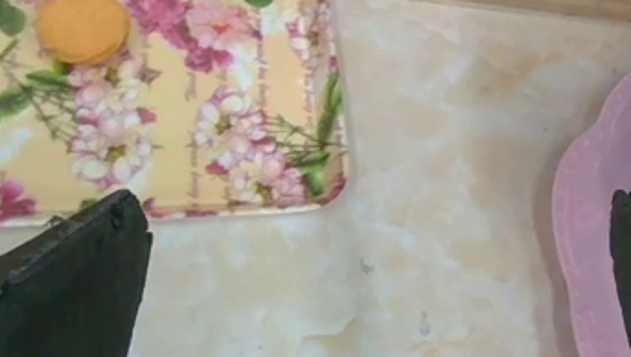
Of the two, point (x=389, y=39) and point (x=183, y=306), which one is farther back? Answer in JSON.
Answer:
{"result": "point (x=389, y=39)"}
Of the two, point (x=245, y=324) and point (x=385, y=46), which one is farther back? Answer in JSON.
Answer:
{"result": "point (x=385, y=46)"}
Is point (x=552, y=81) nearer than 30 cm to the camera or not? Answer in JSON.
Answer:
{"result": false}
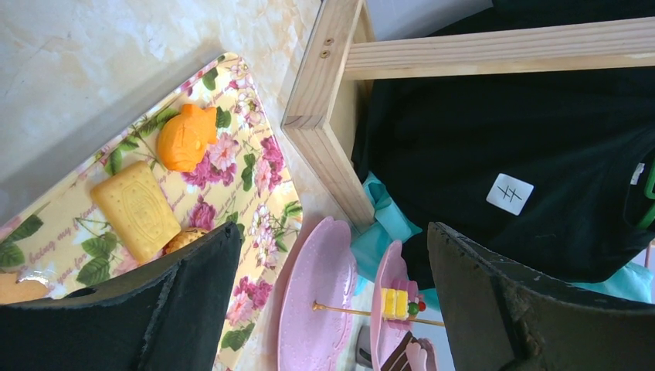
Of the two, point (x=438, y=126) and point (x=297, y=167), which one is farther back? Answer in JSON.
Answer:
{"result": "point (x=438, y=126)"}
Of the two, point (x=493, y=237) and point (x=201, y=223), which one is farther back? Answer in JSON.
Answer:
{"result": "point (x=493, y=237)"}
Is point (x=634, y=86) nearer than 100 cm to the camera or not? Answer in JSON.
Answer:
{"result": true}
